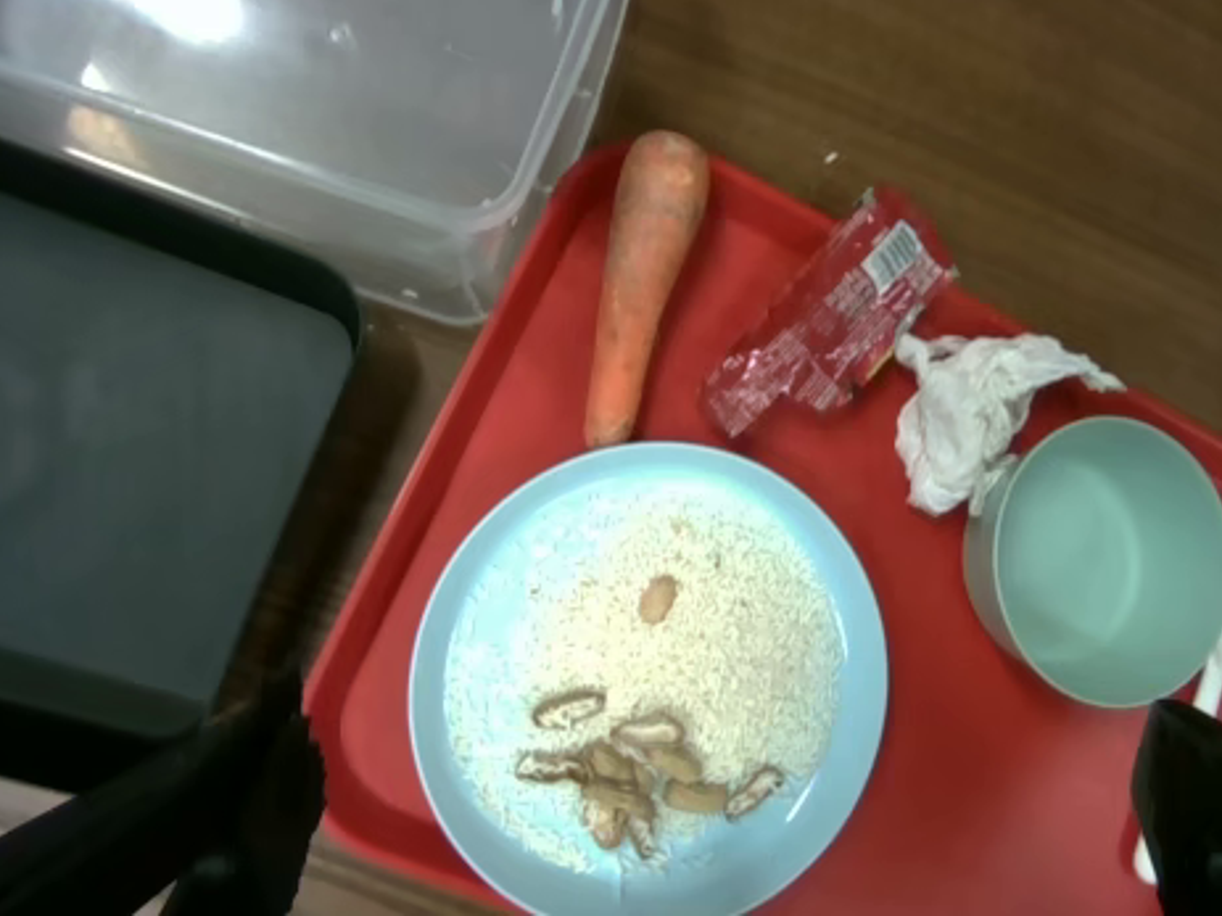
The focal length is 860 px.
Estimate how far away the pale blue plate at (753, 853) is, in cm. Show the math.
True size ≈ 18.6 cm
Opposite edges: (413, 679), (885, 679)
Size in the image = 885 - 413 = 472 px
Distance from the camera = focal length × true size / size in the image = 860 × 18.6 / 472 = 33.9 cm
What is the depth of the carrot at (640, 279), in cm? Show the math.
True size ≈ 12.4 cm
Opposite edges: (599, 446), (676, 136)
Size in the image = √((676 - 599)² + (446 - 136)²) = 319 px
Distance from the camera = focal length × true size / size in the image = 860 × 12.4 / 319 = 33.4 cm
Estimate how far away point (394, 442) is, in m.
0.332
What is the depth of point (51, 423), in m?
0.301
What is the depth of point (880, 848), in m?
0.362
